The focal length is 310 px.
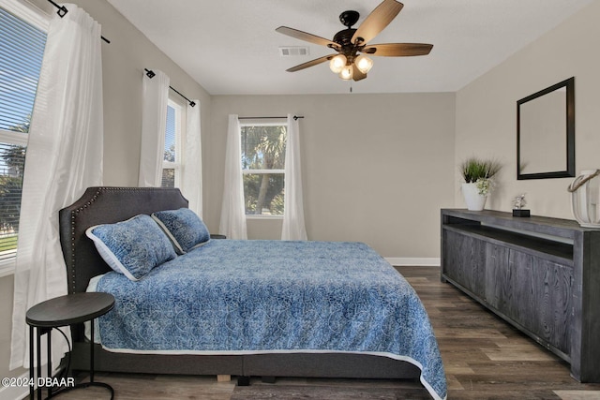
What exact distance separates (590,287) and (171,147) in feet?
13.0

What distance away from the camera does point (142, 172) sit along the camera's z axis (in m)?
2.85

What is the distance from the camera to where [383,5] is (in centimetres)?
178

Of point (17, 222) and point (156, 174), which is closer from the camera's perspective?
point (17, 222)

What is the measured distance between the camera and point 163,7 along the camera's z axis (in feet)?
8.00

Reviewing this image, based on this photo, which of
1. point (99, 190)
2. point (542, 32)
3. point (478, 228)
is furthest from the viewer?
point (478, 228)

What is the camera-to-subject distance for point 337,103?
15.1 feet

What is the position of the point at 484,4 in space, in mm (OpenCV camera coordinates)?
(1416, -1506, 2373)

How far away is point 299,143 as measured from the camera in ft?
15.1

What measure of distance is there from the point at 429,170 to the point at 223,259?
344 cm

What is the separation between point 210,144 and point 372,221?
8.89ft

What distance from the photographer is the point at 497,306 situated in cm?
277

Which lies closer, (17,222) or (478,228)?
(17,222)

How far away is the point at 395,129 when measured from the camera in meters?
4.58

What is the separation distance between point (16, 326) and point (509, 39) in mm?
4360

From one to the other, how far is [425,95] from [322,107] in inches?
59.9

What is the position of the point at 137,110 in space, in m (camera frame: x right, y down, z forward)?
(-1.49, -0.83, 2.83)

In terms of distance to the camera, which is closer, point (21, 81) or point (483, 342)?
point (21, 81)

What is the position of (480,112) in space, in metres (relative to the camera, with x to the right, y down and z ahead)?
(2.30, -1.11, 3.93)

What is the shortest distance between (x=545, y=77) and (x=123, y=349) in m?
3.99

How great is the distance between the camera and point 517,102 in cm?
324

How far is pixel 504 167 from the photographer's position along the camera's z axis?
3.47 metres

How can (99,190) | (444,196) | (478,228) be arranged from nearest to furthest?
(99,190)
(478,228)
(444,196)
